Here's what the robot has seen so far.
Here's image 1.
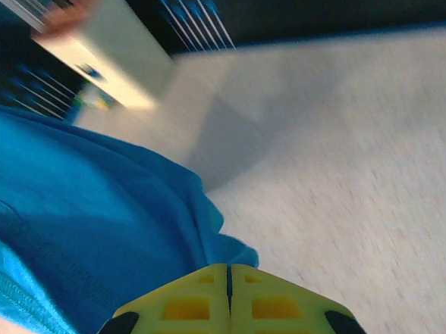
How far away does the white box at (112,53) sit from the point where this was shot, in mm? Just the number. 502
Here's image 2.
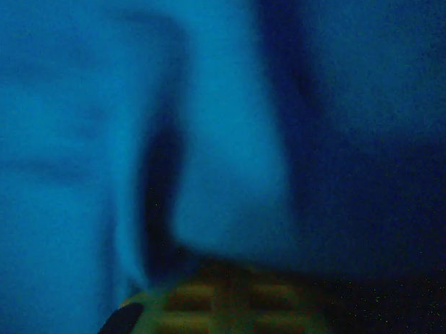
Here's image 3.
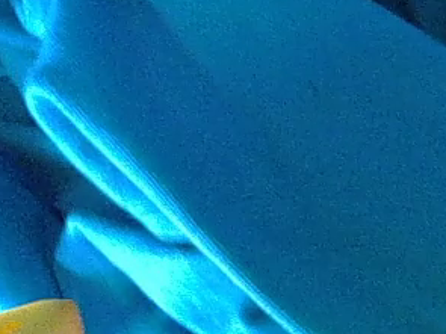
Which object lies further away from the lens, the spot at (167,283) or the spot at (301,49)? spot at (167,283)
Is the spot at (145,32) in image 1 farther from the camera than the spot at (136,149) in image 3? Yes.
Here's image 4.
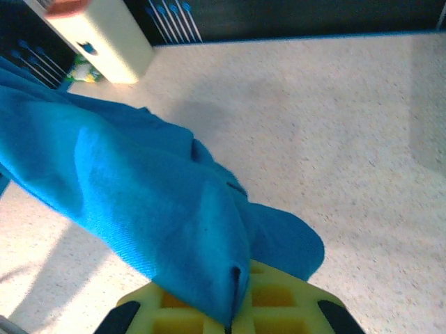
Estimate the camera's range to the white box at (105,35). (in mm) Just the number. 586
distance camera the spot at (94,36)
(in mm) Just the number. 579
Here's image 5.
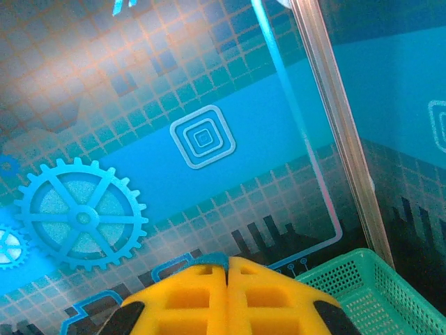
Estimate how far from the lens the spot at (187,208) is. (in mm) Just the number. 631
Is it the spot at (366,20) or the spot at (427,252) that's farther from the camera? spot at (427,252)
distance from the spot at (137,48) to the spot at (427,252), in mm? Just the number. 673
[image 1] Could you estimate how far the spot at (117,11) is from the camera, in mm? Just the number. 496
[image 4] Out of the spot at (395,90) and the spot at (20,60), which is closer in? spot at (395,90)
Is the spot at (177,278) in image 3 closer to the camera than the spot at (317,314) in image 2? No.
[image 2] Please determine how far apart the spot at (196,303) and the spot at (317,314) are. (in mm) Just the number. 31
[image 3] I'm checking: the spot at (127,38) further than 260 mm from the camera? No.
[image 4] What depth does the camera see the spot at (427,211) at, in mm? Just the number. 364
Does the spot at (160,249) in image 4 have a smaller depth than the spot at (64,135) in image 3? Yes.
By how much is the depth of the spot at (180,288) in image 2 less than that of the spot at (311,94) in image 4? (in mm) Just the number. 437
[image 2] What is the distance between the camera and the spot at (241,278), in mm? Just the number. 75
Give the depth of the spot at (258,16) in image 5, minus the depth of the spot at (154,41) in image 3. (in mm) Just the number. 385
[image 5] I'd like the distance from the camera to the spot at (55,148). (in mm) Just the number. 557
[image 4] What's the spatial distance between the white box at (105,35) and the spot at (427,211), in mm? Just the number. 673
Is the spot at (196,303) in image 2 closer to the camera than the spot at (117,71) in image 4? Yes.
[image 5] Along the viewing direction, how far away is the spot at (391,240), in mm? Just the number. 652
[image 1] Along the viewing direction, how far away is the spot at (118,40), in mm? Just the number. 508
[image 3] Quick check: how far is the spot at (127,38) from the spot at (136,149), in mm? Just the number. 24
